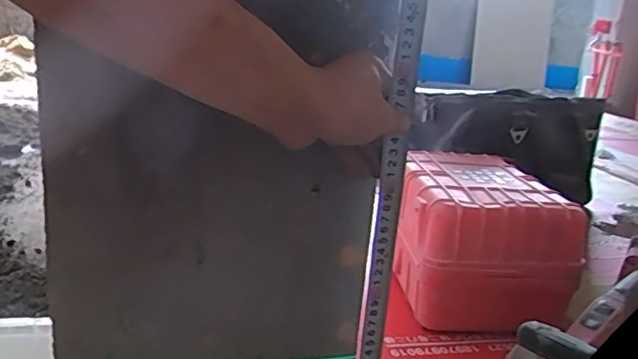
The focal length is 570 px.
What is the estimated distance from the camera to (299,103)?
396mm

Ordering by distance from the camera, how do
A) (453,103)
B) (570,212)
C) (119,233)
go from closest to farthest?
(119,233), (570,212), (453,103)

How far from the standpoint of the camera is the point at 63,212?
471 mm

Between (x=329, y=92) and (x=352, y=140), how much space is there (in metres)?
0.04

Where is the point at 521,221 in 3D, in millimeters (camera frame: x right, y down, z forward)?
(282, 58, 791)

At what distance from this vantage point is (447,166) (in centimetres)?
98.8

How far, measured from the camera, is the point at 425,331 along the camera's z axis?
0.85m

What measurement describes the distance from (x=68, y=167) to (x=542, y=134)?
1082mm

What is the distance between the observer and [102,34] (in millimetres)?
344

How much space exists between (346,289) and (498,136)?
84.3 cm

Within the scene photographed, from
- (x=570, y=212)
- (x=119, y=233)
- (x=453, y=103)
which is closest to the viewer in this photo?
(x=119, y=233)

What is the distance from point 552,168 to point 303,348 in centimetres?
95.3

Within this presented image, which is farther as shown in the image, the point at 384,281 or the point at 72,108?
the point at 384,281

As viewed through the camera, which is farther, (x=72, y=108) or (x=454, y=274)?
(x=454, y=274)

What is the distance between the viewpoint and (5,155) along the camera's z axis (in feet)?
6.23

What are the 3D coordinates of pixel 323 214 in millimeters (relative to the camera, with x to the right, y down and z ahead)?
(4, 31, 514)

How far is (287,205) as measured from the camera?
0.51 meters

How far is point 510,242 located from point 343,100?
0.48 meters

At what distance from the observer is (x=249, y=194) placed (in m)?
0.50

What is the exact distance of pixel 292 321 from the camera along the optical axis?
0.53m

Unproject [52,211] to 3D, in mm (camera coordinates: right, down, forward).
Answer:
(-221, 26, 471)

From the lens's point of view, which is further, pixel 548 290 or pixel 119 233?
pixel 548 290

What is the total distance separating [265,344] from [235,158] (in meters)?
0.18
